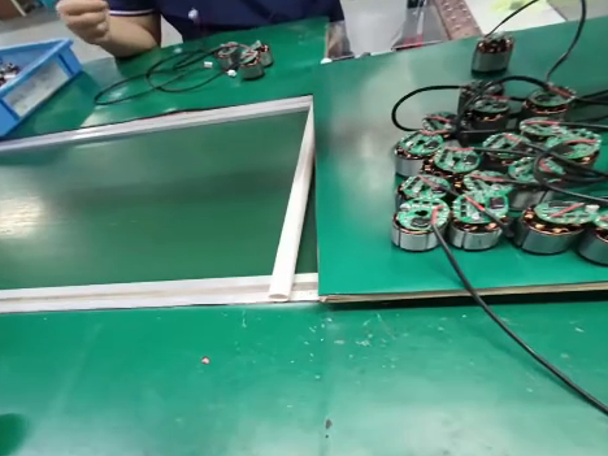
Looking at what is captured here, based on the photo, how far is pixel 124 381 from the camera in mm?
327

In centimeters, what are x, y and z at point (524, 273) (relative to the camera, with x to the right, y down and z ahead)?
(16.1, 4.7, 30.1)

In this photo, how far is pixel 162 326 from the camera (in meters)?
0.372

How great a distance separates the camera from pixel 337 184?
0.447 m

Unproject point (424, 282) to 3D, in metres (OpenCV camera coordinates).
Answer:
(0.091, 0.057, 0.309)

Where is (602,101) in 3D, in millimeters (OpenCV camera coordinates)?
(286, -155, 447)

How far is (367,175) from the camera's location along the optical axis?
0.453 metres

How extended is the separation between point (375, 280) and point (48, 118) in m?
0.900

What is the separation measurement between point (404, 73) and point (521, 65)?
180 mm

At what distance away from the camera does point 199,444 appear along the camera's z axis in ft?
0.886

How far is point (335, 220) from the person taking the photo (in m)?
0.399

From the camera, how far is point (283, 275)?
1.240 ft

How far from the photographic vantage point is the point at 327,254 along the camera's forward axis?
35.6 cm

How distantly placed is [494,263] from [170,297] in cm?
29.9

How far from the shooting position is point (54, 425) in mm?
305

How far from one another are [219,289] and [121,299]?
109mm

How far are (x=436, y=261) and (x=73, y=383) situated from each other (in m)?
0.352
